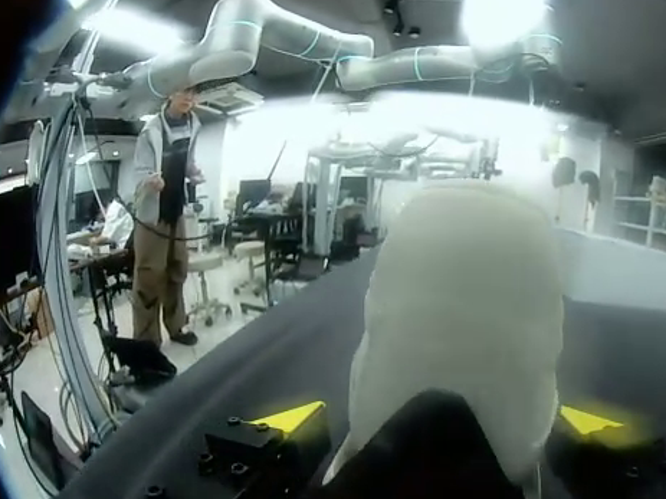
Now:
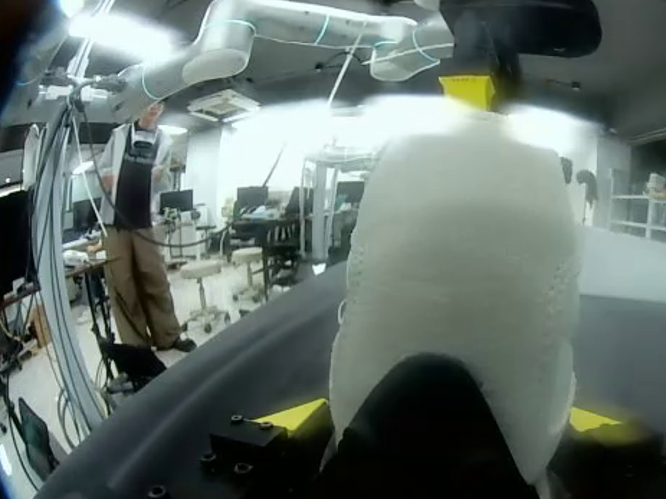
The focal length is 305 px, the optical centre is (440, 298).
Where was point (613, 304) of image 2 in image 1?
[608, 312]
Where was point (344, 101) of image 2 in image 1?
[349, 97]
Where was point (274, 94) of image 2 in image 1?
[278, 87]
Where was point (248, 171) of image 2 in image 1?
[251, 164]
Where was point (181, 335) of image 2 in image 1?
[183, 328]
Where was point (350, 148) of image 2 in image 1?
[354, 145]
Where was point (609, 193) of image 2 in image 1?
[611, 194]
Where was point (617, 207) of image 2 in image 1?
[619, 209]
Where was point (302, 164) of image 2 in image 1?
[306, 159]
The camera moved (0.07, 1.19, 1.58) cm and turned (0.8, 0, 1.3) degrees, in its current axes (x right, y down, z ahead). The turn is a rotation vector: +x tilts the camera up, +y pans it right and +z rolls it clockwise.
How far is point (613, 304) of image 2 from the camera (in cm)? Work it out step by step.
Match in image 1: (608, 312)
Lens distortion: too large to triangulate
Estimated depth ≈ 37.1 cm
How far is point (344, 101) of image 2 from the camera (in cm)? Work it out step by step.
Match in image 1: (349, 97)
Lens distortion: too large to triangulate
Estimated depth ≈ 406.3 cm
